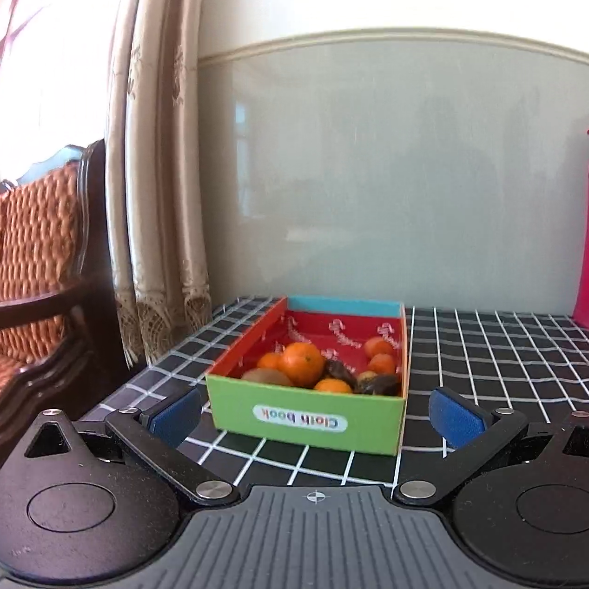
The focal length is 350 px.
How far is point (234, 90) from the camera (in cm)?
63.8
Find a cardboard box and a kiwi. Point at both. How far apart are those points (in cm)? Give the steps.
Cardboard box: at (343, 422), depth ≈ 26.2 cm
Kiwi: at (261, 375), depth ≈ 29.5 cm
Offset across the image ≈ 7.6 cm
Depth offset = 29.5 - 26.2 = 3.3 cm
Straight-line distance = √(offset across the image² + depth offset²) = √(7.6² + 3.3²) = 8.3 cm
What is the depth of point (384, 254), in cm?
66.0
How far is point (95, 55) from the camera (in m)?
0.772
